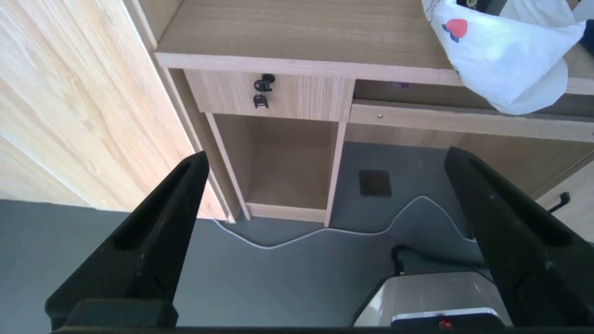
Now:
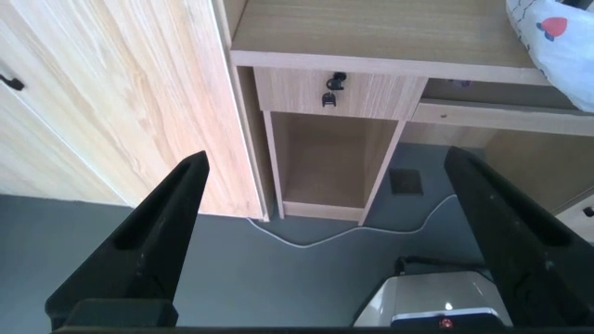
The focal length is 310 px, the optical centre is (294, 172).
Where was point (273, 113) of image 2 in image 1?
[215, 115]
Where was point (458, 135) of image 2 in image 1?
[427, 137]
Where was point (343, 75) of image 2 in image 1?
[272, 77]
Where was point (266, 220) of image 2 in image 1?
[232, 221]
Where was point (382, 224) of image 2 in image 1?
[348, 225]
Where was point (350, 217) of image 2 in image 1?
[315, 218]
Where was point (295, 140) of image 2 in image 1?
[262, 141]
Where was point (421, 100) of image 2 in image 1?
[354, 101]
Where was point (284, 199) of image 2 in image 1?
[247, 200]
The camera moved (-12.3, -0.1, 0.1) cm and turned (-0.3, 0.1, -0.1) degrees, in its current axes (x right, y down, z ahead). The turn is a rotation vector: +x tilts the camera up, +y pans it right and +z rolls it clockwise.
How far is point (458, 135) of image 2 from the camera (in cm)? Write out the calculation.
Match in image 1: (427, 137)
Lens distortion: small
With the camera's turn undone = (427, 137) rotated by (0.3, -0.1, 0.1) degrees = (427, 136)
Parallax in x = 427 − 458 = -31 px
Pixels from centre = 427 − 294 = 133 px
Depth = (focal length × move right − pixels from centre × move ahead) / parallax = (310 × (-12.3) − 133 × 0.1) / (-31) = (-3813 − 13.3) / (-31) = -3826.3 / (-31) = 123.4 cm
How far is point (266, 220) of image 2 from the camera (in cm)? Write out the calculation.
Match in image 1: (232, 221)
Lens distortion: small
With the camera's turn undone = (232, 221) rotated by (0.3, -0.1, 0.1) degrees = (231, 219)
Parallax in x = 231 − 266 = -35 px
Pixels from centre = 231 − 294 = -63 px
Depth = (focal length × move right − pixels from centre × move ahead) / parallax = (310 × (-12.3) − (-63) × 0.1) / (-35) = (-3813 − (-6.3)) / (-35) = -3806.7 / (-35) = 108.8 cm
